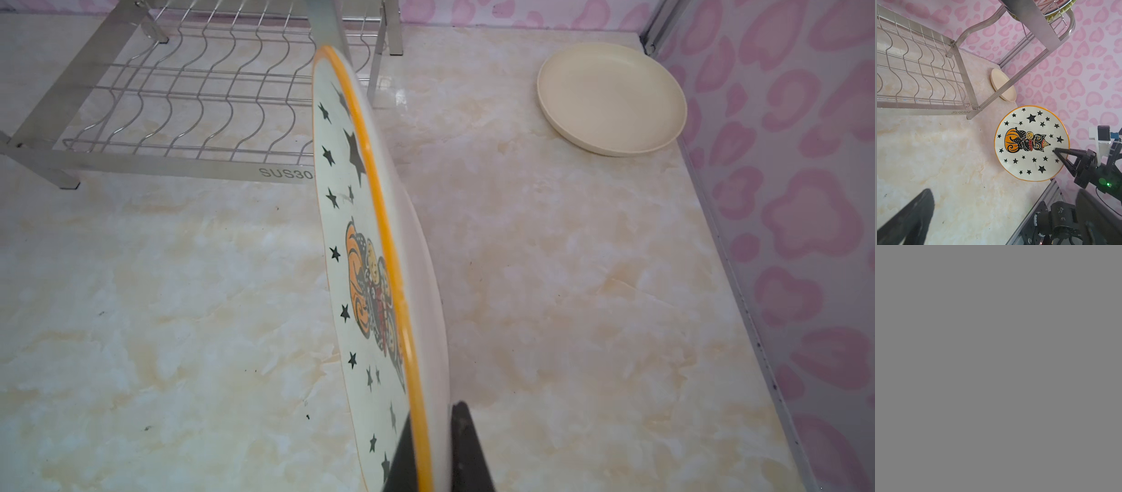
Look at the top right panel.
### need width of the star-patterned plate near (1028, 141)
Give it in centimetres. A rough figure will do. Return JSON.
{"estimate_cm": 18}

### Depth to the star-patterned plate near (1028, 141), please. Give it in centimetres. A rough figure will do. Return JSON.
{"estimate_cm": 45}

